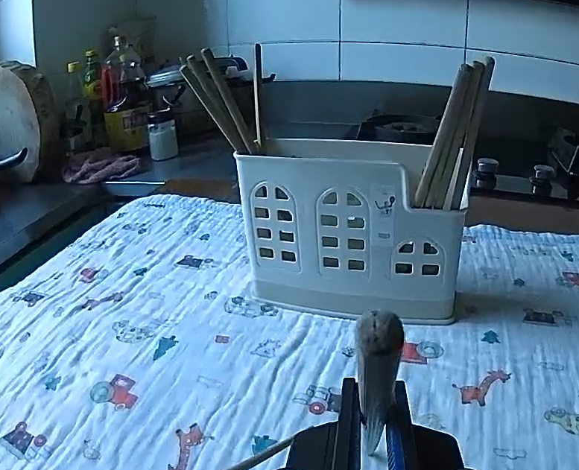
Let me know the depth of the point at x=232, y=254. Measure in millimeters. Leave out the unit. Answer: 529
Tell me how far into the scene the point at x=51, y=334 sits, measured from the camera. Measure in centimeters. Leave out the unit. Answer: 40.1
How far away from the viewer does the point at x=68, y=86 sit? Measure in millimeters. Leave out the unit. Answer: 985
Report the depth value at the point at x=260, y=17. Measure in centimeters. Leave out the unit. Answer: 118.3
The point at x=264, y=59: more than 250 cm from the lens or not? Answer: no
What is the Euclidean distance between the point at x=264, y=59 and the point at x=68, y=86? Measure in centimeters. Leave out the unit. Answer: 54.1
